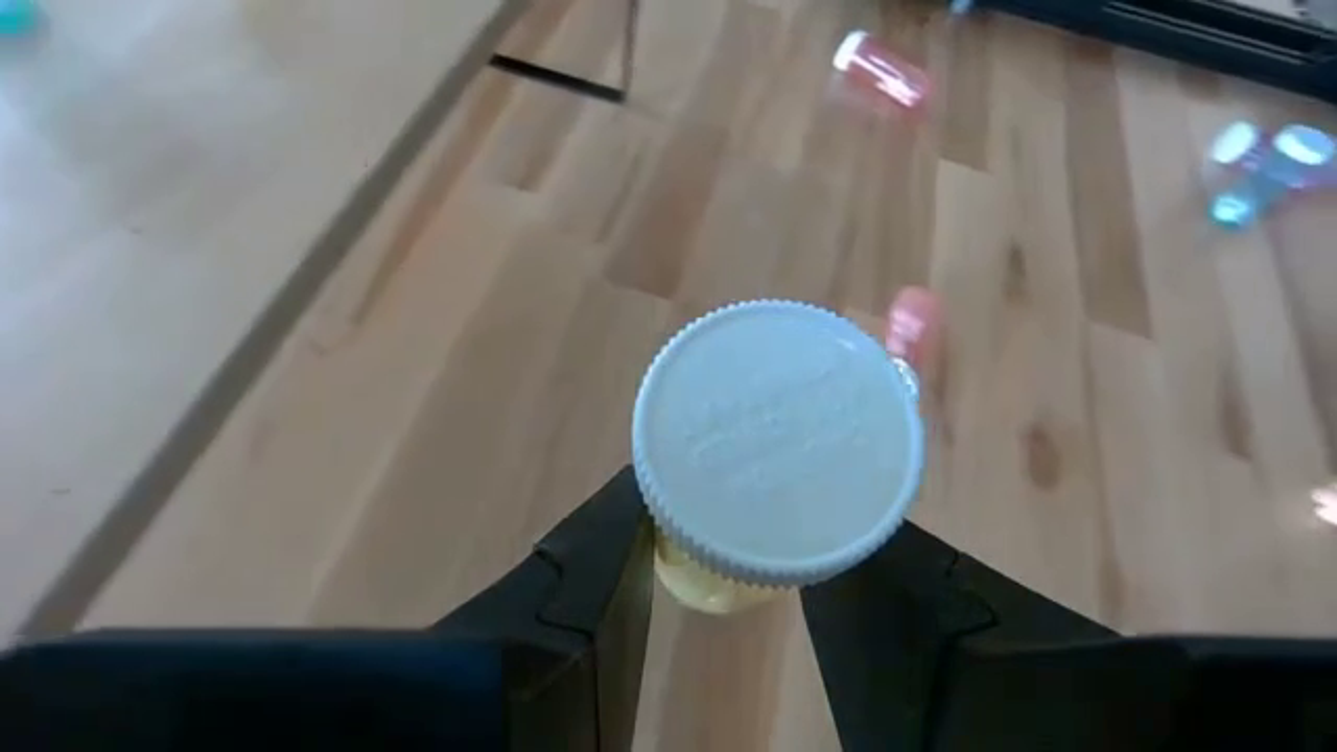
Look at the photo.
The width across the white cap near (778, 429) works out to 29 millimetres.
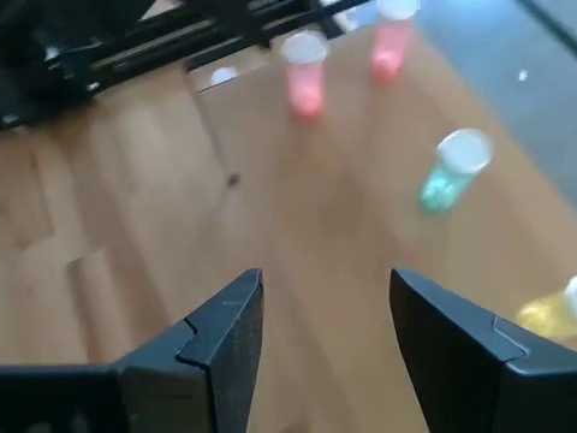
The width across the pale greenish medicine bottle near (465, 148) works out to 23 millimetres.
